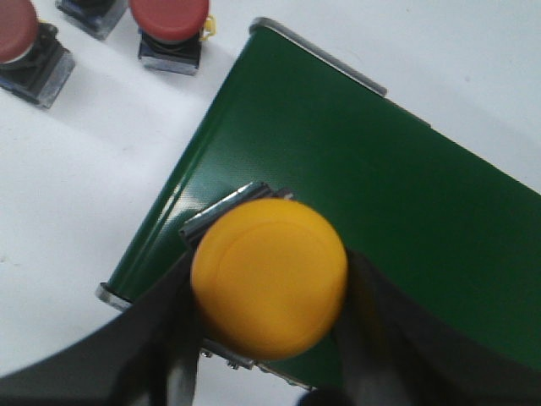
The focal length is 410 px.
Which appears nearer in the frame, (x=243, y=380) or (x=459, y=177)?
(x=459, y=177)

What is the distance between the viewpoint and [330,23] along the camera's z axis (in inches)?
11.95

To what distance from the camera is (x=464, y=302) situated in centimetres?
22.8

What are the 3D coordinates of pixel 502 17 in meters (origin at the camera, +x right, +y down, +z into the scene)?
(0.185, -0.134, 0.335)

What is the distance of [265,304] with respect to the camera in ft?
0.332

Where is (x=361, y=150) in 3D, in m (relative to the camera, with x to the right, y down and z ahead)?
(0.049, -0.018, 0.223)

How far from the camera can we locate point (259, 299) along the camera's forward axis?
0.101m

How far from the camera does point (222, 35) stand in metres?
0.286

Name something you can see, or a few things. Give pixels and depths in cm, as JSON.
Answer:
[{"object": "white tabletop", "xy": [68, 187], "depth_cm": 25.6}, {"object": "glossy green conveyor belt", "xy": [355, 187], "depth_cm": 22.0}]

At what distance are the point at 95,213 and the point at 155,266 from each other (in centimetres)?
8.7

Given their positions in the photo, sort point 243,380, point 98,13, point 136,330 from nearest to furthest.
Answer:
point 136,330 < point 98,13 < point 243,380

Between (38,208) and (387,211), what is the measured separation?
0.671ft

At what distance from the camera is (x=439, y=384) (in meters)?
0.064

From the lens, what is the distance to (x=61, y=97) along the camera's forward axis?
26.1 centimetres

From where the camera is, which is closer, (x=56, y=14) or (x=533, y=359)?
(x=533, y=359)

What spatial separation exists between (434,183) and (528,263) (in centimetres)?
7.3

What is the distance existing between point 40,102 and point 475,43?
1.024ft

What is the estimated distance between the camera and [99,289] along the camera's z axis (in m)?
0.195
